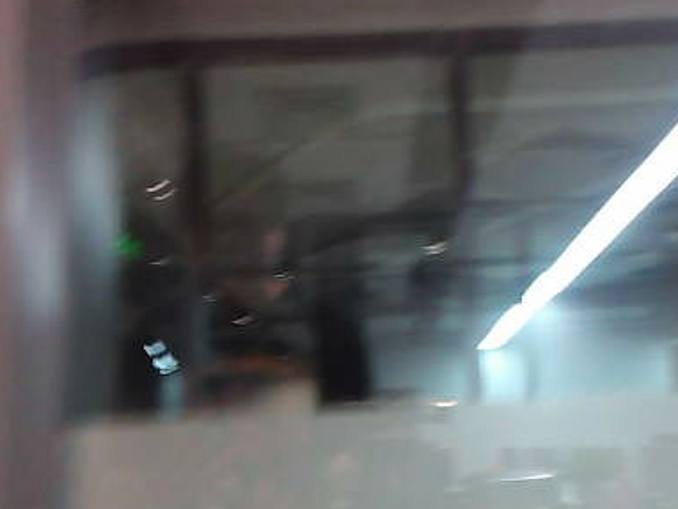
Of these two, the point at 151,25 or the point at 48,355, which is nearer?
the point at 48,355

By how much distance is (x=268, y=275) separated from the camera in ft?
10.684

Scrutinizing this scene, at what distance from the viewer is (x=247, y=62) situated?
3001 millimetres

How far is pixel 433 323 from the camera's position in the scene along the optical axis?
3.188 metres

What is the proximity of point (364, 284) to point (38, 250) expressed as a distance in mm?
2848

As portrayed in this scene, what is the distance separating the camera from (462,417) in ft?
1.306

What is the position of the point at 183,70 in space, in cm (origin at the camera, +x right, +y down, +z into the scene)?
(-54.8, -65.4, 301.4)

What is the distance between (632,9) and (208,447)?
9.746 feet

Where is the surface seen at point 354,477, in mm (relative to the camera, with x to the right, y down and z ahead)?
(7, 111, 394)

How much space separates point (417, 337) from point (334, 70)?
106.2 centimetres

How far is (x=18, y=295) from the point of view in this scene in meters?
0.383

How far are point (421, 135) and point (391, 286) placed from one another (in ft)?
1.980

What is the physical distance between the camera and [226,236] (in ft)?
10.672

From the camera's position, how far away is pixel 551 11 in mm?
2947

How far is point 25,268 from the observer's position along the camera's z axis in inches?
15.37

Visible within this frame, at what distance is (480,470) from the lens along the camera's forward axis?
389 mm

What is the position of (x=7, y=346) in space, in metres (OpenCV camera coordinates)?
(-0.147, 0.042, 0.373)

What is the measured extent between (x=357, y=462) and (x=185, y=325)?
284.1cm

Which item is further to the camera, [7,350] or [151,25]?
[151,25]

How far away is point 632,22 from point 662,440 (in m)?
2.899

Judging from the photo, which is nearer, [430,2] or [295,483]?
[295,483]
